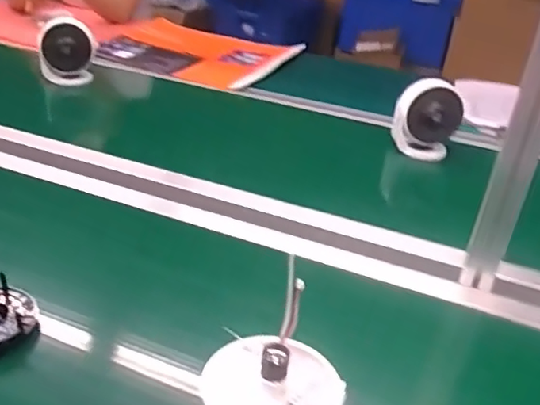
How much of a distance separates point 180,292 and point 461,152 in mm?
1224

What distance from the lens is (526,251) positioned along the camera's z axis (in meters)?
1.110

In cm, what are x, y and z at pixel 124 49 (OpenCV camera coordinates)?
(-37.9, -39.3, 147.6)

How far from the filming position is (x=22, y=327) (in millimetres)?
588

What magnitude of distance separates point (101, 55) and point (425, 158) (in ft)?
2.757

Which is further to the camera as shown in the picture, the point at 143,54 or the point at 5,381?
the point at 143,54

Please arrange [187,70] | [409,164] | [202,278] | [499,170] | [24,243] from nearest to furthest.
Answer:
[499,170] → [409,164] → [187,70] → [24,243] → [202,278]

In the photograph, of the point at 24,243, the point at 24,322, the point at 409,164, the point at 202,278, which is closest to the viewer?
the point at 24,322

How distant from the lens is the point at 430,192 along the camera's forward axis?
1.110 metres

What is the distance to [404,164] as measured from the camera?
110.2 centimetres

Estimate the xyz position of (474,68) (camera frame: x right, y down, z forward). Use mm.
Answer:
(803, -525, 2279)

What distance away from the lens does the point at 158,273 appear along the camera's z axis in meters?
1.964

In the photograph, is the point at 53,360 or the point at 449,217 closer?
the point at 53,360

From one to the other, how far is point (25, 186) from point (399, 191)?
1.119 meters

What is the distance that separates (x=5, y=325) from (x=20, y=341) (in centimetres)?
2.4

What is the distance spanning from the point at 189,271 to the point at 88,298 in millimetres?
355

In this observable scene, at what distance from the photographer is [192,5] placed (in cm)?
269.9

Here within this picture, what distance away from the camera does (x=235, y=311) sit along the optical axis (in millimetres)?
2061

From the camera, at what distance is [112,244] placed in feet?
6.131

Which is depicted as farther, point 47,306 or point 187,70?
point 47,306

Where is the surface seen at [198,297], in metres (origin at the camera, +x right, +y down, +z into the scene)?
(-0.258, 0.343, 2.023)

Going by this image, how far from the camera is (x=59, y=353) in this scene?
632 mm

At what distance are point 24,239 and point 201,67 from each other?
0.833m
